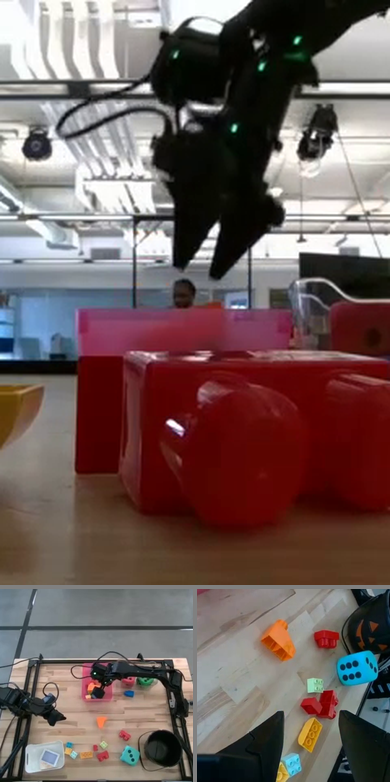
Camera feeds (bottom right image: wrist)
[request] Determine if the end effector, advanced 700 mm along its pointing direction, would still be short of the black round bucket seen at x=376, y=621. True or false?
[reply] false
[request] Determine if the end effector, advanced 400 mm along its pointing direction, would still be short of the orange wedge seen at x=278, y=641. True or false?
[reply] false
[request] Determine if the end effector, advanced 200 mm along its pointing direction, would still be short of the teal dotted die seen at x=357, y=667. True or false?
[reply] true
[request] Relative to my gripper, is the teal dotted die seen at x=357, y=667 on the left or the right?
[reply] right
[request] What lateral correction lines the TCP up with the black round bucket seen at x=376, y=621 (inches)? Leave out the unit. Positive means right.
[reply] +7.7
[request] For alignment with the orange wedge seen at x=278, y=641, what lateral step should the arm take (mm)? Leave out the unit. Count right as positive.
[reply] -45
